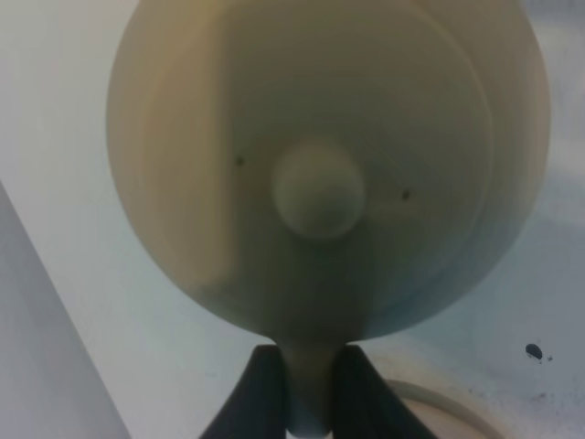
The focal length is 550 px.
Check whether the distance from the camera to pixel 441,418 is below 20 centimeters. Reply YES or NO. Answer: NO
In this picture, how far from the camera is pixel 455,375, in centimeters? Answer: About 24.9 centimeters
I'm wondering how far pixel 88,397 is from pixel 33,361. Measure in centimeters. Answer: About 5.5 centimeters
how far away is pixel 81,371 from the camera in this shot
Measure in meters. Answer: About 0.447 meters
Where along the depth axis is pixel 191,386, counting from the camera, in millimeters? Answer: About 392 millimeters
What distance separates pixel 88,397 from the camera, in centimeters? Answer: About 45.1 centimeters
